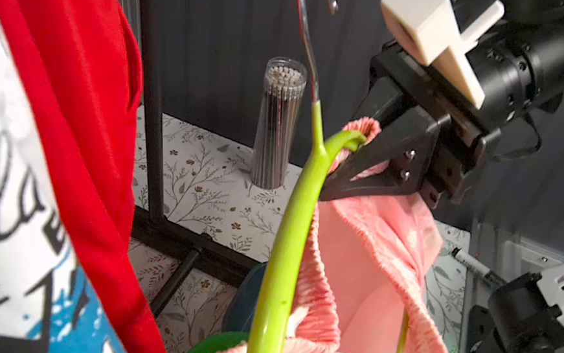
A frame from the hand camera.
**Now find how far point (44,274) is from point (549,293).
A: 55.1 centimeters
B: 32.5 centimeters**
A

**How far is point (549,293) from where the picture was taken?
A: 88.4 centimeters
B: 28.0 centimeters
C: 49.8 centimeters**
C

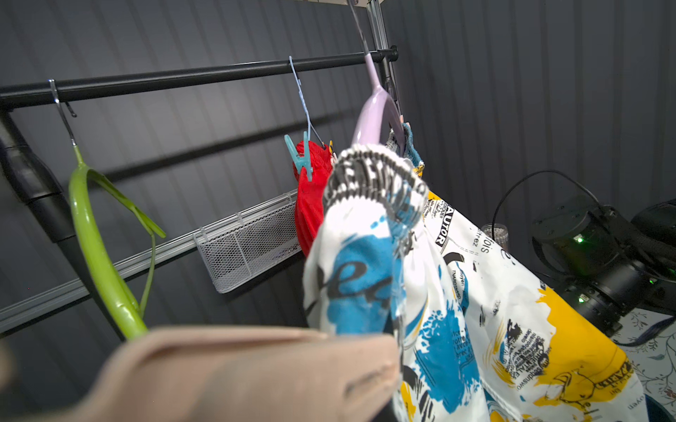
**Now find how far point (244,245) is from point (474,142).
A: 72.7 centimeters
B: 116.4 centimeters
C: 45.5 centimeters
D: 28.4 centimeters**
A

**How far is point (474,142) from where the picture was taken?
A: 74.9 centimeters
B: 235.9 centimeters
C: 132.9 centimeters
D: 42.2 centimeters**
A

